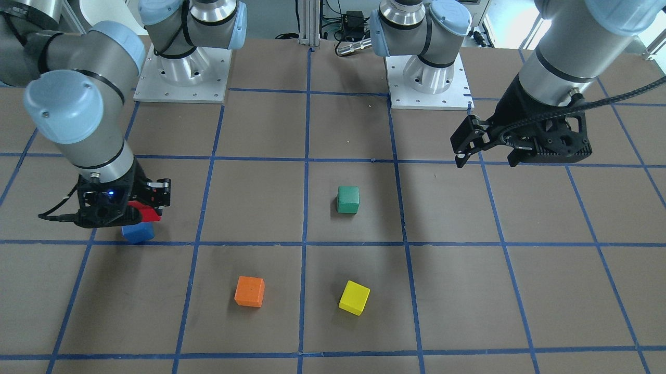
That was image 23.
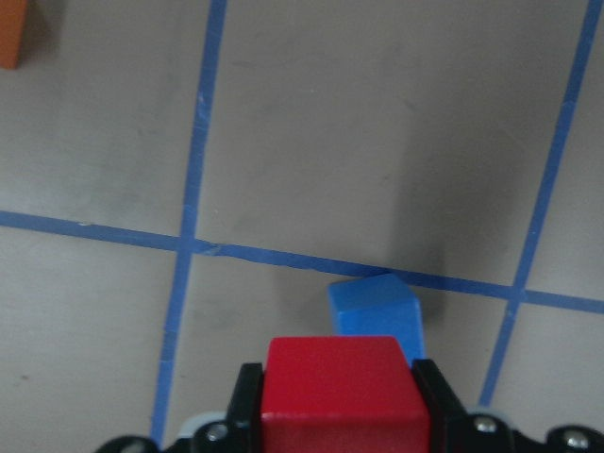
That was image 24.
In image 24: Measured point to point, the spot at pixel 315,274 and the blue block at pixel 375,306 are 2.2 inches apart.
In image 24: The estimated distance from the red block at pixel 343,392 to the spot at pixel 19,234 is 9.6 inches.
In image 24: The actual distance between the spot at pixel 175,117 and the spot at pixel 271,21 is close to 3.3 inches.
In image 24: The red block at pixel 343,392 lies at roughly 5.2 inches from the camera.
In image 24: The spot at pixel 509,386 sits 13.0 inches from the camera.
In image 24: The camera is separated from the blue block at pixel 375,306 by 10.1 inches.
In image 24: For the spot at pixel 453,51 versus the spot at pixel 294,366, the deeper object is the spot at pixel 453,51.
